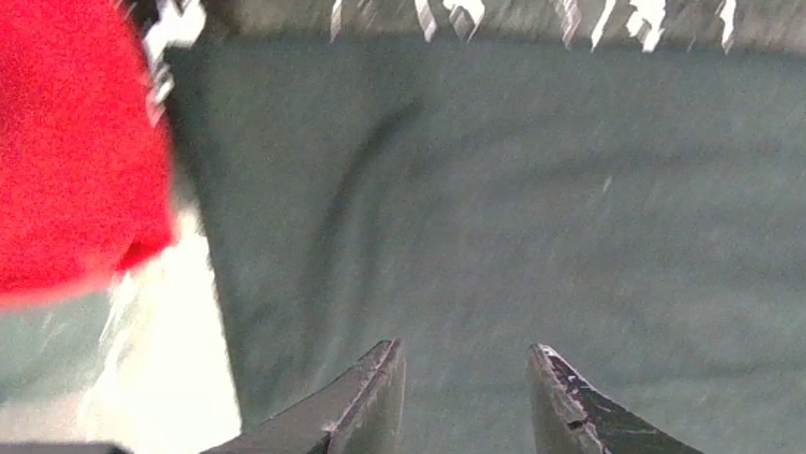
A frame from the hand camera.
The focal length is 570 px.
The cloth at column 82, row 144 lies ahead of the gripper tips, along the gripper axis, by 1.7 cm.
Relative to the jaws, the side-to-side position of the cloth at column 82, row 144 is 8.0 cm left.
